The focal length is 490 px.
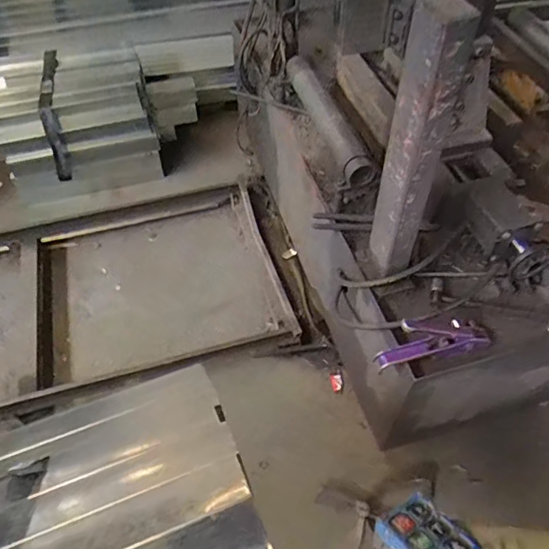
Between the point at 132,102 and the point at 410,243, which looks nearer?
the point at 410,243

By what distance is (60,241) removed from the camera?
6.453ft

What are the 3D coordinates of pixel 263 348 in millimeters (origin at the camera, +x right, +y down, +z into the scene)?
(-34, 235, 1563)

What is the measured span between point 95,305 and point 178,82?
3.533ft

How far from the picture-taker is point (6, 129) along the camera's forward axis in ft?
6.353

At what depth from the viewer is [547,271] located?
1126 mm

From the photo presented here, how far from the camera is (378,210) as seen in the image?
1.122 metres

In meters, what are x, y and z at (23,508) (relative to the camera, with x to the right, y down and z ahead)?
(-0.322, 0.299, 0.633)

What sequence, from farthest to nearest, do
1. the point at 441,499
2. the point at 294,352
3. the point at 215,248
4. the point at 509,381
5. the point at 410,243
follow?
the point at 215,248
the point at 294,352
the point at 441,499
the point at 509,381
the point at 410,243

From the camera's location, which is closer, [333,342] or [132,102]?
[333,342]

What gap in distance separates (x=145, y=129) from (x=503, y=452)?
1.792 meters

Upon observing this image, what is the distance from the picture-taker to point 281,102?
1.726 meters

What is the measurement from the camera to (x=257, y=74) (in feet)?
5.994

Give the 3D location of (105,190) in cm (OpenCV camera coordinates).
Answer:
(-74.3, -37.1, 216.8)

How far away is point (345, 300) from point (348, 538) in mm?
631

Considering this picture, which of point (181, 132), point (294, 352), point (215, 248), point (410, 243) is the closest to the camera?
point (410, 243)

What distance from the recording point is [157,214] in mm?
2098

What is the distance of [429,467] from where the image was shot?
141.0 centimetres

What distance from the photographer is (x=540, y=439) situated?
143.2 centimetres

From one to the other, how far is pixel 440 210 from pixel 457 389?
47.8 centimetres

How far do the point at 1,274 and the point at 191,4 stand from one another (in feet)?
5.249

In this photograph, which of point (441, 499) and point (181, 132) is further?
point (181, 132)

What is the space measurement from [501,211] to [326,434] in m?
0.825
